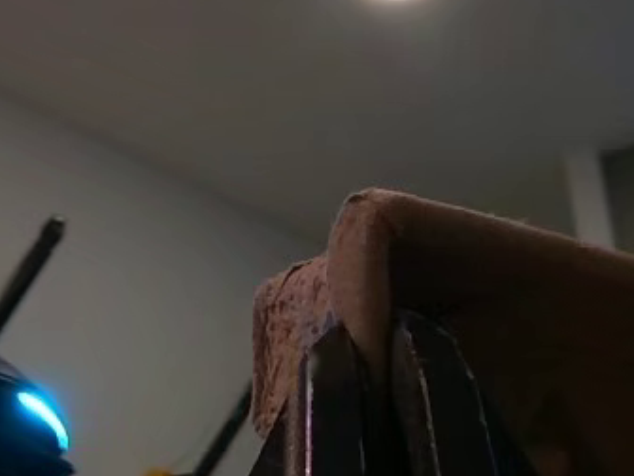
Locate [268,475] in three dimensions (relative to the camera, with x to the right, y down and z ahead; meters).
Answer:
(-0.005, 0.024, 0.078)

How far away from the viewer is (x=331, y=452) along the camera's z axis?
0.077 m

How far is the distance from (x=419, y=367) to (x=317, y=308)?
0.031 m

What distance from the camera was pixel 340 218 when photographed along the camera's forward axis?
0.106 m

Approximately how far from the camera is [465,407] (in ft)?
0.265

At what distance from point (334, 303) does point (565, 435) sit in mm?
51

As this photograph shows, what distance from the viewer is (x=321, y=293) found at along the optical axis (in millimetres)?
113

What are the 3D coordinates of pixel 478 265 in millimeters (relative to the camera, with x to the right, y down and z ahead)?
(23, 4, 109)

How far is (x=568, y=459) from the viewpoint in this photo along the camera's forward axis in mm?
126

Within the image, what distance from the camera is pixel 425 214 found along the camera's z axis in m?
0.105

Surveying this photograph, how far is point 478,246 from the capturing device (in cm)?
10.7

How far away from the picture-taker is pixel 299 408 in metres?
0.082

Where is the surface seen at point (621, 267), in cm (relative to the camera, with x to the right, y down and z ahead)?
(4.6, 0.4, 11.6)

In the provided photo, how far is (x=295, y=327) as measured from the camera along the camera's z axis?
0.123 meters

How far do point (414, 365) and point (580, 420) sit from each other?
5.2 centimetres
